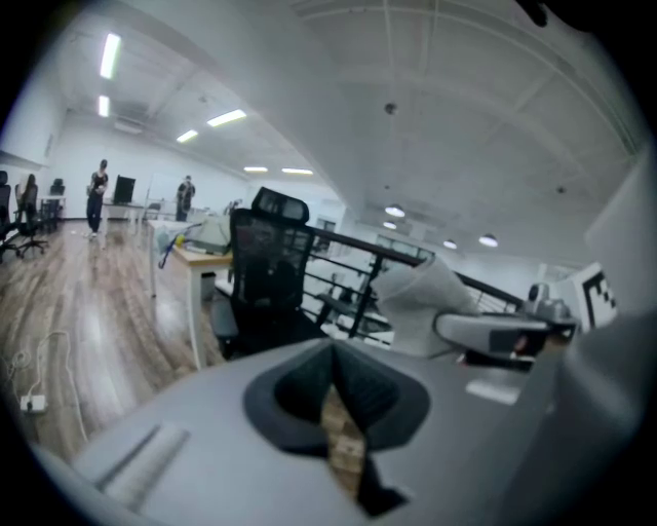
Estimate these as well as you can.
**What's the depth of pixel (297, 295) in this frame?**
0.97 m, roughly.

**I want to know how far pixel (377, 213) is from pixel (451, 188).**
The distance is about 3.13 m.

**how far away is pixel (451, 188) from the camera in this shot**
I'd say 3.31 m.

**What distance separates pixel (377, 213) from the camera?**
Looks like 6.16 m.

